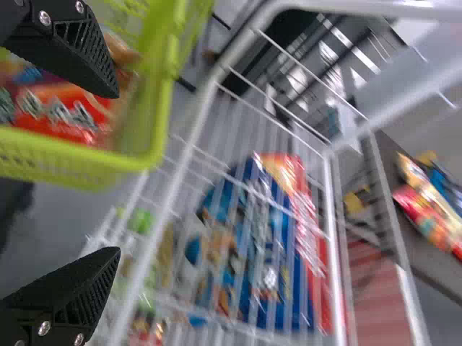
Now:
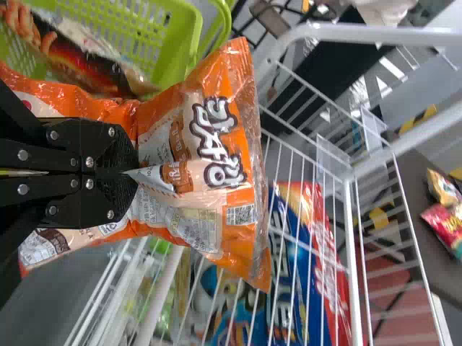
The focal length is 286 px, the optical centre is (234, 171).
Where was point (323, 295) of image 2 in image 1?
[304, 258]
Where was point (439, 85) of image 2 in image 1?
[409, 75]
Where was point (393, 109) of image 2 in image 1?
[368, 98]
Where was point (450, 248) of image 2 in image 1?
[417, 226]
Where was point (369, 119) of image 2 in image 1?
[344, 107]
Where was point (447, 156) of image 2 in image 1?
[416, 143]
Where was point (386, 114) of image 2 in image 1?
[361, 102]
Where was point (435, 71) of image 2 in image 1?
[406, 62]
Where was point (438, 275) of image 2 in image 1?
[406, 250]
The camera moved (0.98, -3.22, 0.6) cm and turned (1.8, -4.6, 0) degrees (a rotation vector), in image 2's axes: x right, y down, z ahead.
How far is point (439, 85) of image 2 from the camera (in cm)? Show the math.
Same point in image 1: (409, 75)
Lens distortion: small
With the camera's turn undone = (409, 75) rotated by (-1.8, 4.6, 0) degrees = (440, 80)
Shift in y = 80 - 85 = -5 px, too small to triangulate
Estimated depth ≈ 189.8 cm
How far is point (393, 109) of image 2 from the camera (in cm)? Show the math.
Same point in image 1: (368, 98)
Lens distortion: small
With the camera's turn undone = (368, 98) rotated by (-1.8, 4.6, 0) degrees = (396, 105)
Shift in y = 105 - 109 = -4 px, too small to triangulate
Estimated depth ≈ 231.5 cm
